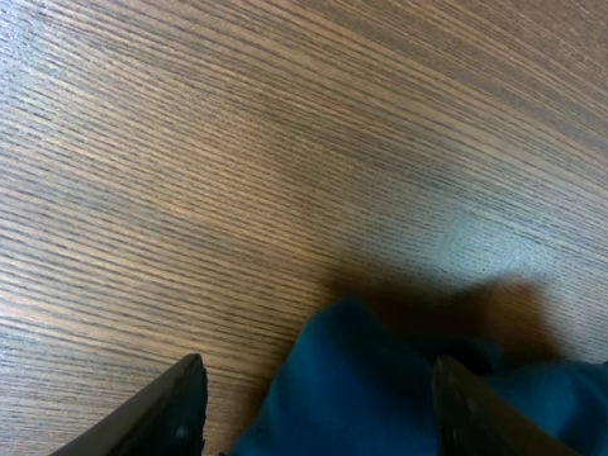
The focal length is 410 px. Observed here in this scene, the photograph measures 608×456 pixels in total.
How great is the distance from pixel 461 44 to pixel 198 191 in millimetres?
115

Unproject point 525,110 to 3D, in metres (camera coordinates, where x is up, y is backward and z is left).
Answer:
(0.050, -0.170, -0.094)

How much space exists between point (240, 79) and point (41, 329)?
0.363 feet

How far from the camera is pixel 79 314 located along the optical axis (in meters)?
0.147

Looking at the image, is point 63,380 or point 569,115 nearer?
point 63,380

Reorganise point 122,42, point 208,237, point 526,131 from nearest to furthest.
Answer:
point 122,42 → point 208,237 → point 526,131

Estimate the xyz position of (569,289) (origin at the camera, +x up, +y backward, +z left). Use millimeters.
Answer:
(-31, -201, -134)

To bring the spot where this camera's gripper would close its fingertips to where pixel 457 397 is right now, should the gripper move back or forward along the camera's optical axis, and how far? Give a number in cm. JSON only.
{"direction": "back", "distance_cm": 1.9}

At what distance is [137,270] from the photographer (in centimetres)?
14.8

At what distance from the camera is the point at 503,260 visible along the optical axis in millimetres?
186

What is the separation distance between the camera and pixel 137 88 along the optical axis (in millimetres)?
135

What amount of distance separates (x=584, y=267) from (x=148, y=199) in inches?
8.07

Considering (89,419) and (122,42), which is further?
(89,419)

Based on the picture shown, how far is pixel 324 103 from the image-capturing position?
0.150 metres

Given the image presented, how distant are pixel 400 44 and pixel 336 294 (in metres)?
0.100

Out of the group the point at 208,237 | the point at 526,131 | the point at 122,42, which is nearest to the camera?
the point at 122,42

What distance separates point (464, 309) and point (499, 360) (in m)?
0.030

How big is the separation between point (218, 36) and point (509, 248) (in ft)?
0.497

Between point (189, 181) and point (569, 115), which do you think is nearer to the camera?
point (189, 181)

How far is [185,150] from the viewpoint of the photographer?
0.143 meters

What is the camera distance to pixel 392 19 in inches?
5.82

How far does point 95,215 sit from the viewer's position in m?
0.141

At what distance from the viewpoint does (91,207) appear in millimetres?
140

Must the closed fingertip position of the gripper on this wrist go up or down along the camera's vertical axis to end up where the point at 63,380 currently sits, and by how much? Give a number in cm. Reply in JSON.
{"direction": "down", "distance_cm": 2.1}

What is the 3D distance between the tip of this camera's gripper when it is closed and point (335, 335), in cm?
5.0

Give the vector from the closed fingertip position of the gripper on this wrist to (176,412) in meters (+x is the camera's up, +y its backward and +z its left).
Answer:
(-0.001, 0.018, 0.027)

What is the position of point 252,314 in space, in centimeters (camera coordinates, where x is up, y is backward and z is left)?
(-3.4, -16.3, 2.0)
